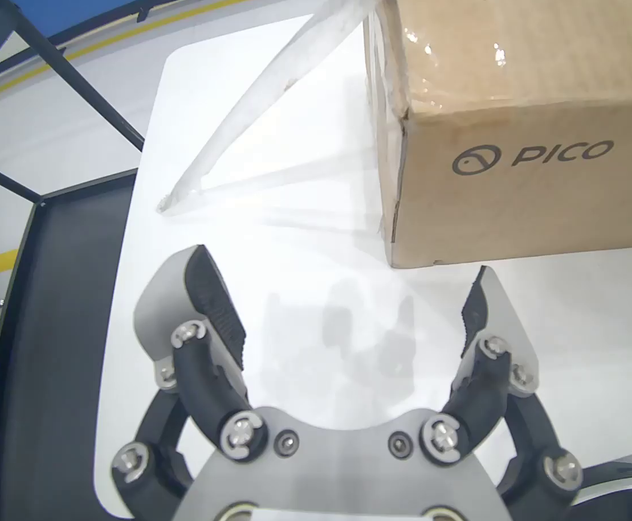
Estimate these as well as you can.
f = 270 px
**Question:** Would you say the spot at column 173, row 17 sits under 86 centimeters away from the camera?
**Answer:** No.

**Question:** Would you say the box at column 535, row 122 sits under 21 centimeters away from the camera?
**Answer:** Yes.

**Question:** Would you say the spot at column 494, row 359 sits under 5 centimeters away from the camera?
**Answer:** No.

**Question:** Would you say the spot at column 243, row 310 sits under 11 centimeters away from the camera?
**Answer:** No.

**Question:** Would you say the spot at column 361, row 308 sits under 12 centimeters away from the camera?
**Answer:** No.

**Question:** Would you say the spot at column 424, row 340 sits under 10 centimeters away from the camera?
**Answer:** No.

